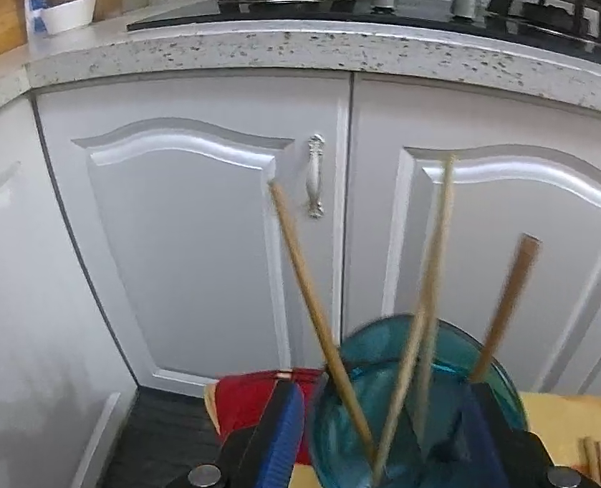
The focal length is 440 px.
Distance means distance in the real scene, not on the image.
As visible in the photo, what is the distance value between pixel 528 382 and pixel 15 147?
89.3cm

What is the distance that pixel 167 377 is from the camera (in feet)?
2.828

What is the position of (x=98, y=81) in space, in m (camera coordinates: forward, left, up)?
(0.494, 0.263, 0.208)

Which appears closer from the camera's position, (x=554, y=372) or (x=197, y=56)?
(x=197, y=56)

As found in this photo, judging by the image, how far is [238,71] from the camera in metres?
0.458

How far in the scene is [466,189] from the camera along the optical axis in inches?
19.18

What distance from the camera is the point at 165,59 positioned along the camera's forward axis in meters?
0.445

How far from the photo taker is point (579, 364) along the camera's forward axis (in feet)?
2.019

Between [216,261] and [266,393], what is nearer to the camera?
[266,393]

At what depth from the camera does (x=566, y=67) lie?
13.90 inches

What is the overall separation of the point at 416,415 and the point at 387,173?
0.313m

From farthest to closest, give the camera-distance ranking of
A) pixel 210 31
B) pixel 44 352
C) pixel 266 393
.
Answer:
pixel 44 352
pixel 210 31
pixel 266 393

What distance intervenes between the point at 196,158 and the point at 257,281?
0.204 metres

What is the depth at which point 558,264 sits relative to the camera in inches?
20.29

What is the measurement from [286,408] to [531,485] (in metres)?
0.061

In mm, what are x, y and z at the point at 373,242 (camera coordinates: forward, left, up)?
(562, -94, 2)

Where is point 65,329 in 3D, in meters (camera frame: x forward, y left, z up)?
(0.665, 0.406, -0.132)

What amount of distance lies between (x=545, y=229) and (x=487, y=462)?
489 millimetres

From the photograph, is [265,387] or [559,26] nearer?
[265,387]

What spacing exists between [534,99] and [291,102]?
10.27 inches

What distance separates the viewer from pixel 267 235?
0.588 meters

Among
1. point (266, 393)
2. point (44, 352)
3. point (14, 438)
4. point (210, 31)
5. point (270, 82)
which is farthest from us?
point (44, 352)

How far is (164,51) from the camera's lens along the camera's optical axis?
439mm
